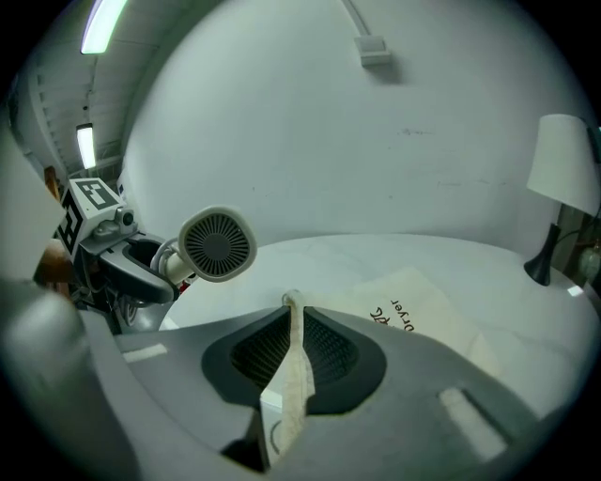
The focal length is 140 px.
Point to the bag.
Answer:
(293, 376)

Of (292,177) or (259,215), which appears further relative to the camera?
(259,215)

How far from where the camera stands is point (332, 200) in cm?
45.7

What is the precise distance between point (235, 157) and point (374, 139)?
520 millimetres

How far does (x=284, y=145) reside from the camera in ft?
1.415

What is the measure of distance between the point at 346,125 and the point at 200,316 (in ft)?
2.057

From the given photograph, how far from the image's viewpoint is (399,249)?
1.124 ft

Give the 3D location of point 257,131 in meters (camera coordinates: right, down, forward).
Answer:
(-0.154, -0.388, 0.438)

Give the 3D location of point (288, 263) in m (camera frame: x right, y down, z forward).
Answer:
(-0.031, 0.073, 0.396)

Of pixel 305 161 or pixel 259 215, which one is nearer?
pixel 305 161

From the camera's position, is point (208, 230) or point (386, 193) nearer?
point (208, 230)

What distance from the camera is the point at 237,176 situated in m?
0.555

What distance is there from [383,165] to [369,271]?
30.4 centimetres

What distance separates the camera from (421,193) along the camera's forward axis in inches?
13.24

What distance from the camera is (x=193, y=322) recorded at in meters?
0.245

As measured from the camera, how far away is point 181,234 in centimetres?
10.3

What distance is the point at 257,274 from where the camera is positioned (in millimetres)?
375

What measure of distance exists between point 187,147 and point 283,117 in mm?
617
